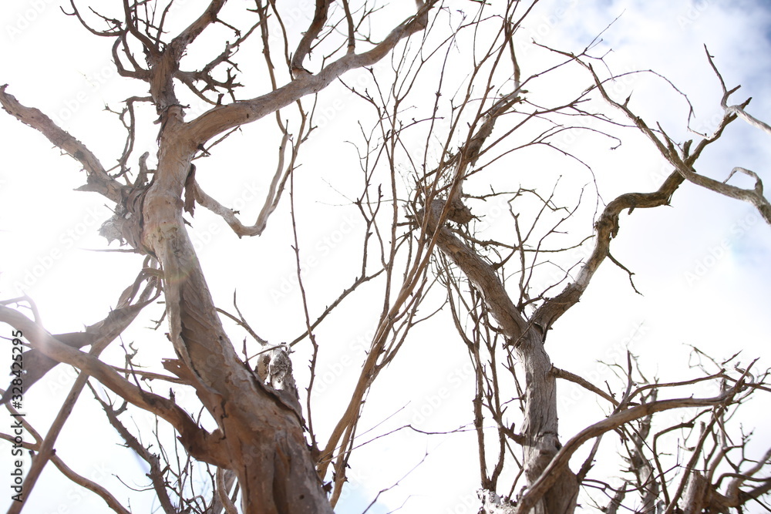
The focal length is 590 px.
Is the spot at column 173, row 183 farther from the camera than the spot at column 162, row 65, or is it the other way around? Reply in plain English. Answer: Checking the spot at column 173, row 183 against the spot at column 162, row 65, the farther from the camera turns out to be the spot at column 162, row 65.
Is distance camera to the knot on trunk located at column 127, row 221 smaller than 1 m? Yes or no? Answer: No
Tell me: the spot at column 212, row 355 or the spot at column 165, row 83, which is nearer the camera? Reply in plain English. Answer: Between the spot at column 212, row 355 and the spot at column 165, row 83, the one that comes first in depth is the spot at column 212, row 355.
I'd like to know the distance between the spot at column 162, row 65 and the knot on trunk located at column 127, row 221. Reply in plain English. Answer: The segment joining the spot at column 162, row 65 and the knot on trunk located at column 127, row 221 has a length of 0.6 m.
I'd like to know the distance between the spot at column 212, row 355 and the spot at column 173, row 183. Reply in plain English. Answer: Straight-line distance, the spot at column 212, row 355 to the spot at column 173, row 183: 0.6 m.
